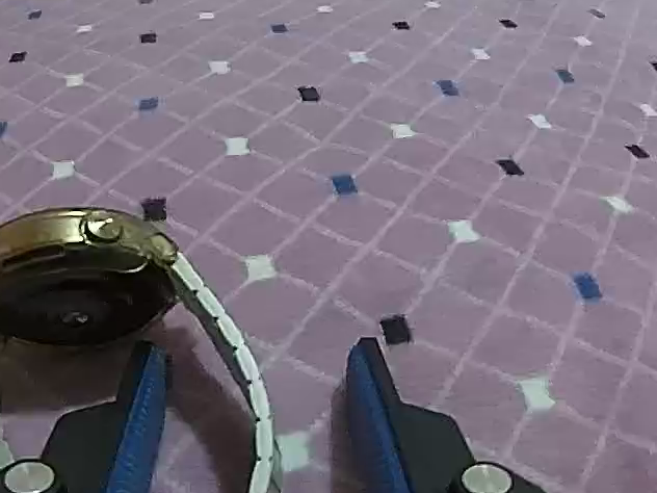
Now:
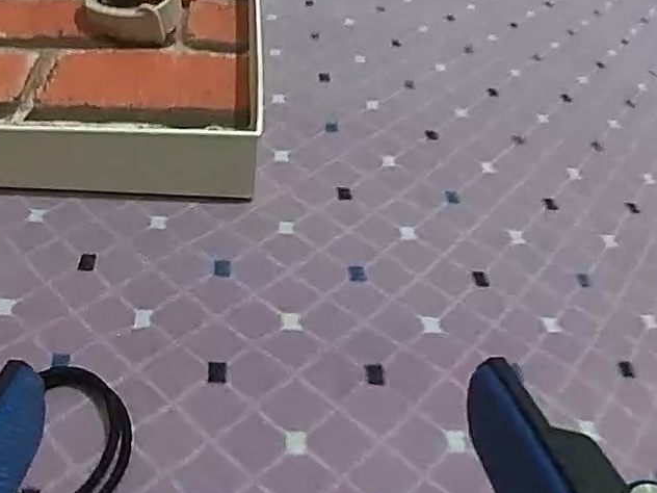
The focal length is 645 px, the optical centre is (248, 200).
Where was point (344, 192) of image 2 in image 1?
out of view
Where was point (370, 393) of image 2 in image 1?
[143, 47]
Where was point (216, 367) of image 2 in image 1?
[18, 55]
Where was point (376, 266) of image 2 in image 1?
out of view
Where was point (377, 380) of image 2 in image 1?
[150, 40]
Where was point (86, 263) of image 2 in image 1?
out of view
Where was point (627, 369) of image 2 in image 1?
[402, 25]
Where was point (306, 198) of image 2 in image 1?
out of view
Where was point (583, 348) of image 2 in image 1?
[355, 16]
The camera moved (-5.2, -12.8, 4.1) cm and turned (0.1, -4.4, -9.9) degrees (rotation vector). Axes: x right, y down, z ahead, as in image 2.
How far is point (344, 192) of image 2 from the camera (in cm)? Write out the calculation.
In image 1: out of view, so can't triangulate
Estimated depth ≈ 29.1 cm
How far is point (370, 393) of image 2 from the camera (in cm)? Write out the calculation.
In image 1: (143, 47)
Lens distortion: too large to triangulate
Estimated depth ≈ 20.8 cm
